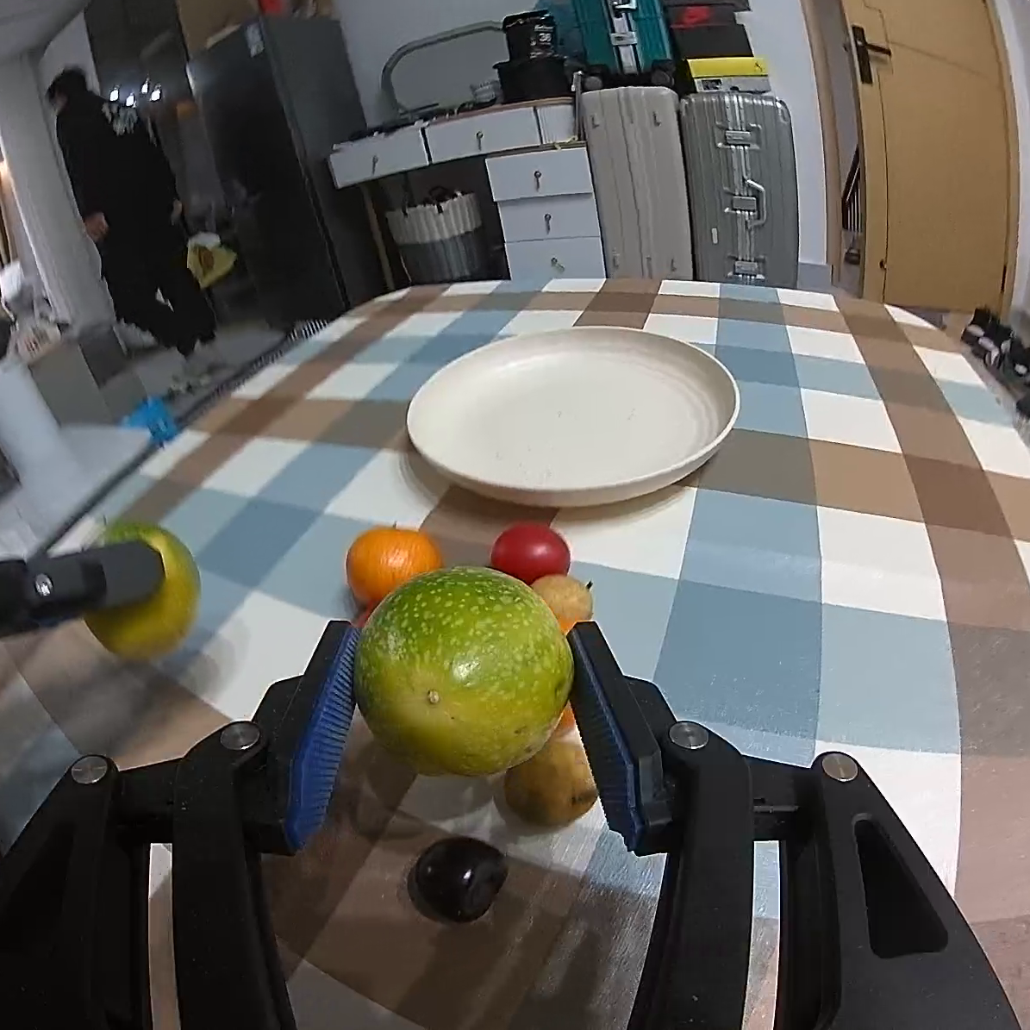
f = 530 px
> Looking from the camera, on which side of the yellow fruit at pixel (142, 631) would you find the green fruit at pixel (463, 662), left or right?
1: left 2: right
2: right
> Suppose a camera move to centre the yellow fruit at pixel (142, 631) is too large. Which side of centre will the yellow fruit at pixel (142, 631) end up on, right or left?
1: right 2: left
1: right
